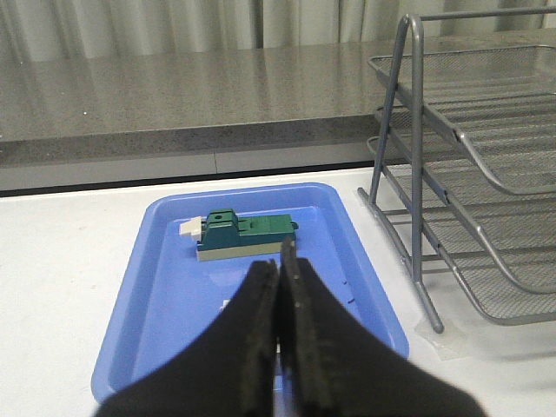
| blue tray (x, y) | 164,296 |
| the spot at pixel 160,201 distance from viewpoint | 0.592 meters. |
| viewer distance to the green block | 0.509 meters. |
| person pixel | Not in frame. |
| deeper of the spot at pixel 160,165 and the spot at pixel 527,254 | The spot at pixel 160,165. |
